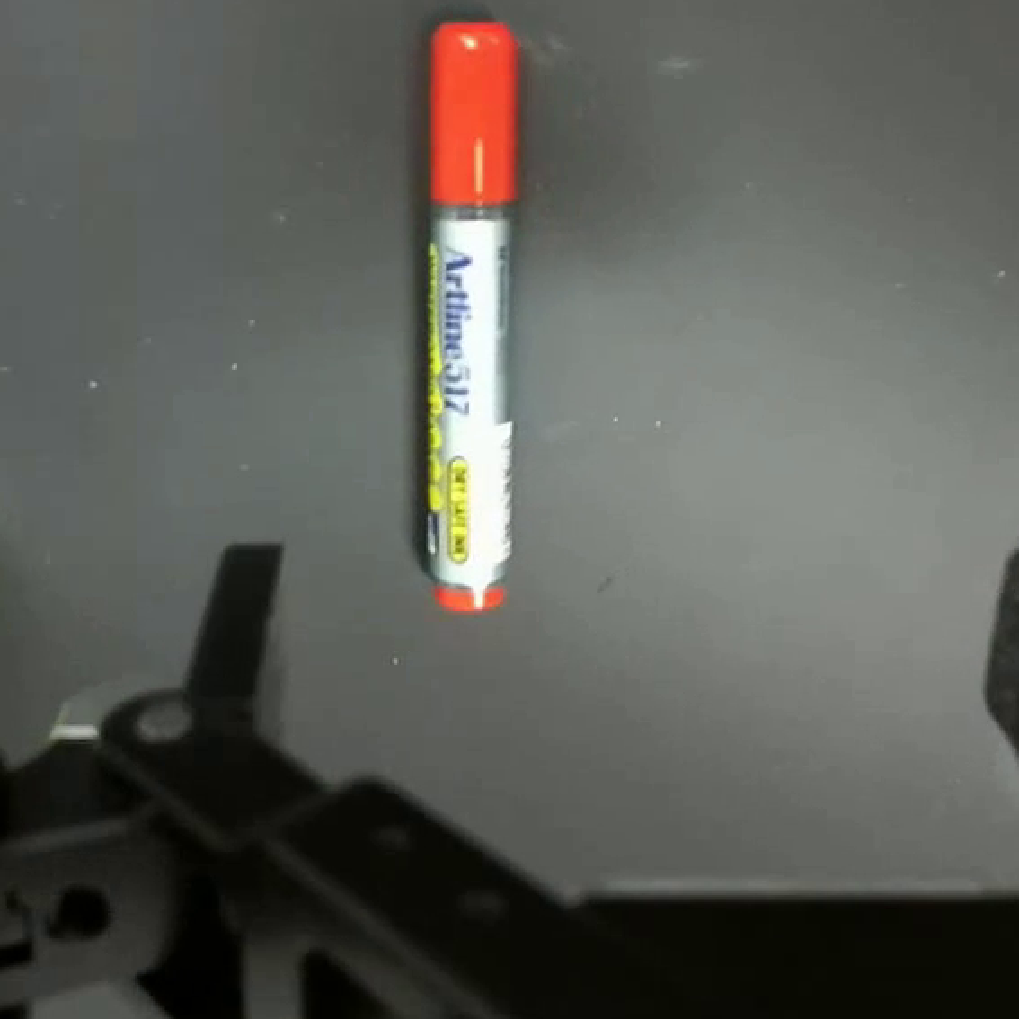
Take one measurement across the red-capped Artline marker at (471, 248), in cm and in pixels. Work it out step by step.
Real span: about 13.2 cm
Opposite edges: (467, 610), (475, 22)
Span in pixels = sqrt((475 - 467)^2 + (610 - 22)^2) = 588 px
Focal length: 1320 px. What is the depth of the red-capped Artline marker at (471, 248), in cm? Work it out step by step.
Depth = focal length * real span / span in pixels = 1320 * 13.2 / 588 = 29.6 cm
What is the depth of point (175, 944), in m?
0.12
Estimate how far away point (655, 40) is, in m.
0.29
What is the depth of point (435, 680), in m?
0.33
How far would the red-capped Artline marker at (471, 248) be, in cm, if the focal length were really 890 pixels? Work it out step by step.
Depth = focal length * real span / span in pixels = 890 * 13.2 / 588 = 20.0 cm
